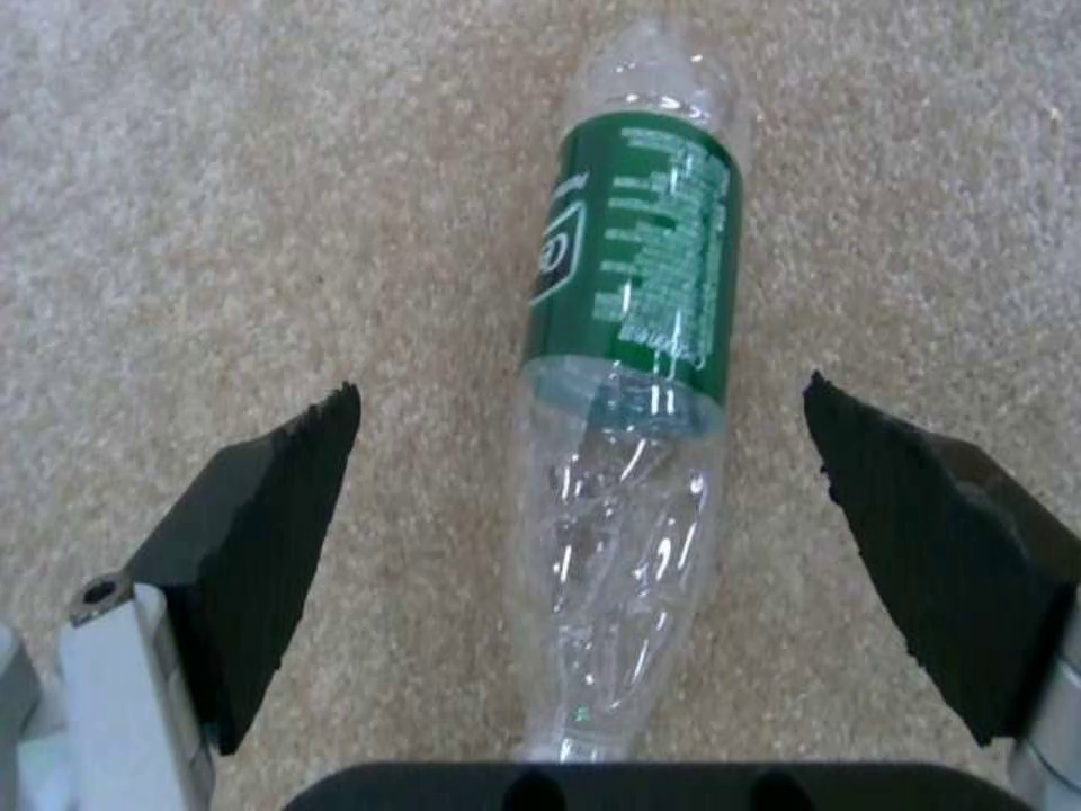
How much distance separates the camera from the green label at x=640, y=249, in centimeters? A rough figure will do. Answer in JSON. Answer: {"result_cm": 14}
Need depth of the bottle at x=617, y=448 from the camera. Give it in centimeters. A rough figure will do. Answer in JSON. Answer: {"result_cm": 15}
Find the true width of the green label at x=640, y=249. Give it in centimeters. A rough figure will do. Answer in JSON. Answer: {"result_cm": 6}
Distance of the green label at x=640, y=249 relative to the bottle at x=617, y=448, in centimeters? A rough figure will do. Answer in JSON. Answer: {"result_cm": 4}
